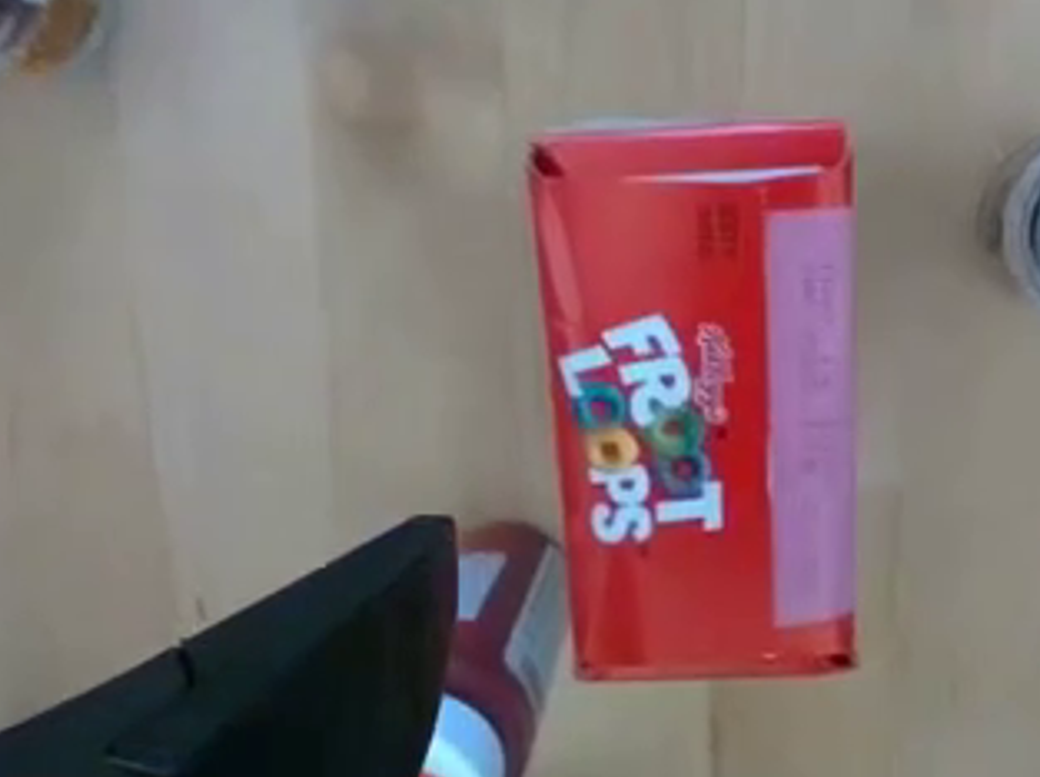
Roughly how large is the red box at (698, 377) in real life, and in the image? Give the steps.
Physical size: about 7.2 cm
Edges: (687, 129), (713, 676)
Apparent size = sqrt((713 - 687)^2 + (676 - 129)^2) = 548 px
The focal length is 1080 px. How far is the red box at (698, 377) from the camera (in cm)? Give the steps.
Distance from the camera = focal length * physical size / apparent size = 1080 * 7.2 / 548 = 14.2 cm
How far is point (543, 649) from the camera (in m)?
0.235
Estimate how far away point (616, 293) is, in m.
0.134
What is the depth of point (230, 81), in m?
0.253
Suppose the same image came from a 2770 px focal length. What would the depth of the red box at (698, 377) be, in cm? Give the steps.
Distance from the camera = focal length * physical size / apparent size = 2770 * 7.2 / 548 = 36.4 cm
